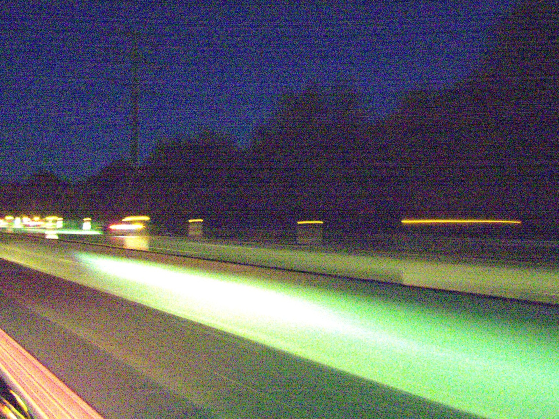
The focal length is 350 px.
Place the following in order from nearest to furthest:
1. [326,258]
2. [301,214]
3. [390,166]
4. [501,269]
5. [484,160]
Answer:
[501,269] < [326,258] < [484,160] < [390,166] < [301,214]

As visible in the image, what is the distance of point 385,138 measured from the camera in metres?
28.5

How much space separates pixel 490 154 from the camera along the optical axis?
2291 centimetres

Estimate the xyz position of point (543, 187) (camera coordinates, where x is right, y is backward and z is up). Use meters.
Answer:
(14.99, -20.18, 1.24)

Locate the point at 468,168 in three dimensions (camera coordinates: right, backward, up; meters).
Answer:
(12.93, -24.15, 2.71)

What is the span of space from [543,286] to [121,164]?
7260 centimetres

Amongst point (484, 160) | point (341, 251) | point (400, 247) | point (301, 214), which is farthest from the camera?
point (301, 214)

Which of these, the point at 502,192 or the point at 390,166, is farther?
the point at 390,166

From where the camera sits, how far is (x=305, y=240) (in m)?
25.4

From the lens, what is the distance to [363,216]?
27.0 meters

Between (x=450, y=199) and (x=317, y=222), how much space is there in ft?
34.2

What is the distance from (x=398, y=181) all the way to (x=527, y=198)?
891 cm

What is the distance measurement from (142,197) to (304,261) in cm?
4230

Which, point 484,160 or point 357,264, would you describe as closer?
point 357,264

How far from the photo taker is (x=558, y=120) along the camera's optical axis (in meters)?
21.3

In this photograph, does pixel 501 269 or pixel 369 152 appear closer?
pixel 501 269

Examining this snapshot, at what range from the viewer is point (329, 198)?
29274 millimetres

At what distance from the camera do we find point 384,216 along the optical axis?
83.5 ft

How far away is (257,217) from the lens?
1281 inches

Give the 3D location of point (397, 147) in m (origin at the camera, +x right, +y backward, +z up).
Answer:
(8.99, -26.85, 4.63)

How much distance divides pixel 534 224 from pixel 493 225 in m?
1.97

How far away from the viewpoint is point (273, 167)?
115 ft

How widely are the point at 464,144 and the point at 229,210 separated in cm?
2247
